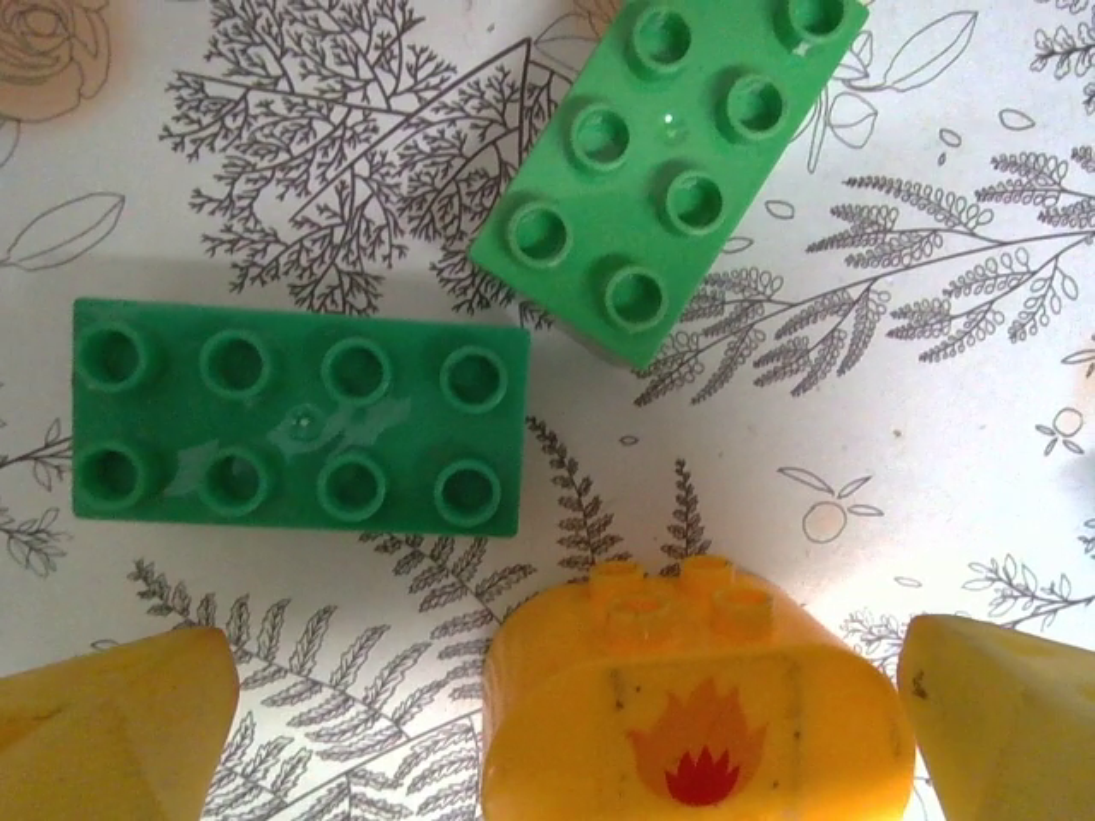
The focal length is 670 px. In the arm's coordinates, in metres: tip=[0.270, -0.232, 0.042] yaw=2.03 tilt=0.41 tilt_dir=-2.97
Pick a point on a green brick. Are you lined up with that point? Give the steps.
Green brick: at (218, 414)
Where the gripper would land: (566, 655)
Error right in the image: about -0.048 m
Error up in the image: about 0.036 m
Image right, in the arm's axes = (cos(yaw), sin(yaw)) = (cos(2.03), sin(2.03)) = (-0.443, 0.896)
Image up, in the arm's axes = (-sin(yaw), cos(yaw)) = (-0.896, -0.443)
Move = error right * image right + error up * image up = -0.048 * (-0.443, 0.896) + 0.036 * (-0.896, -0.443) = (-0.011, -0.059) m
New position = tip + move = (0.270, -0.232) + (-0.011, -0.059) = (0.259, -0.291) m
Distance to move = sqrt((-0.011)^2 + (-0.059)^2) = 0.060 m
Lined up (within 0.02 m)? 0.060 >= 0.02, so no
